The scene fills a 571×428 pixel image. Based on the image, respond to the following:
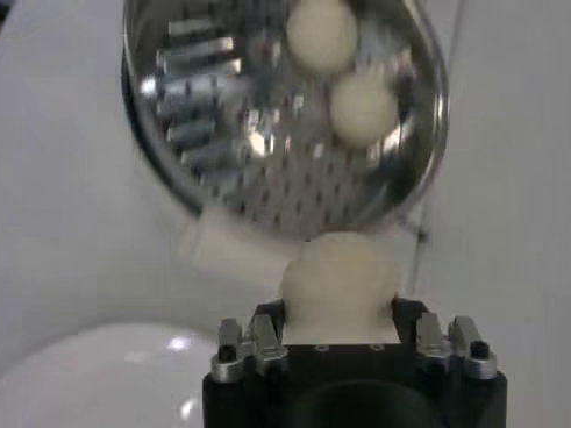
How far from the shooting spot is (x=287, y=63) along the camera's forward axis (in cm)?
39.0

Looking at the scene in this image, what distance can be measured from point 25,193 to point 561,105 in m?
0.70

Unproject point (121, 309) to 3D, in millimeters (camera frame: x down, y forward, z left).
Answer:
(108, 447, 183)

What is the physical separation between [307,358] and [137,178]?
38.2cm

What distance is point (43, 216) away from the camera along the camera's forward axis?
0.44m

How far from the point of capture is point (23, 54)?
1.490 ft

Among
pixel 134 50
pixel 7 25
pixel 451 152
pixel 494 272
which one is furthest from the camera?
pixel 451 152

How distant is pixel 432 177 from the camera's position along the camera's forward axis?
0.35m

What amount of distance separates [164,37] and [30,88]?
20.3 centimetres

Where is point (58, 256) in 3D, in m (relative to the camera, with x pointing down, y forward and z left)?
(0.046, 0.435, 0.243)

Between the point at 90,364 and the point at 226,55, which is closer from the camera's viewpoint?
the point at 226,55

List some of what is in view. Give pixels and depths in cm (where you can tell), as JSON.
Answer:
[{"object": "held baozi", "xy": [337, 283]}, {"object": "steamer", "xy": [170, 163], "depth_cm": 32.4}]

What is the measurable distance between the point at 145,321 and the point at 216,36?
31.7 centimetres

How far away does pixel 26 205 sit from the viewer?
0.43 m

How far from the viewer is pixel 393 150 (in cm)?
40.0

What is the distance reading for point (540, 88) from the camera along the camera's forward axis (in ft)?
1.76

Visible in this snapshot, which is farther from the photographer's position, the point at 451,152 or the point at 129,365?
the point at 451,152

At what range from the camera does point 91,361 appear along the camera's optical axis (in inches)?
16.46
